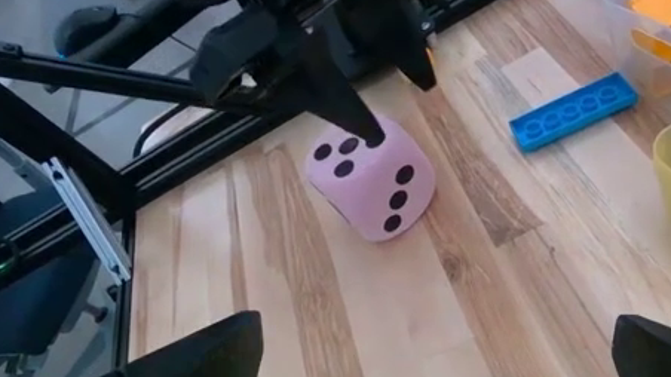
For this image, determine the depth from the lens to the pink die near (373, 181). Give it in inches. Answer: 14.4 inches
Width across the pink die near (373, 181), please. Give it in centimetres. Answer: 10.2 centimetres
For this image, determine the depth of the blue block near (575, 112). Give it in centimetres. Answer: 39.2 centimetres
